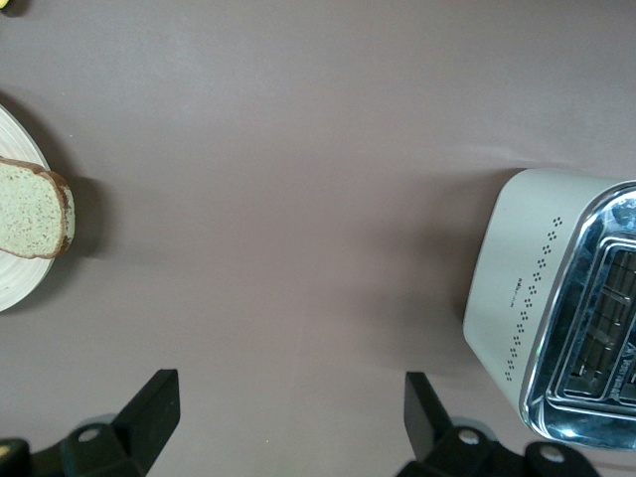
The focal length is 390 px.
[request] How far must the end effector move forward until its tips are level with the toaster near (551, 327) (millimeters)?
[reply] 160 millimeters
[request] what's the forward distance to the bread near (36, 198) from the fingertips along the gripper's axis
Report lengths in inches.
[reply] 11.2 inches
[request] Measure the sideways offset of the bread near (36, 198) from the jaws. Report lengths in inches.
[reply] 12.2 inches to the left
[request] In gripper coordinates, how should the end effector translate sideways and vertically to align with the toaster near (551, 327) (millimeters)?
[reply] 211 millimeters to the right; 34 millimeters down
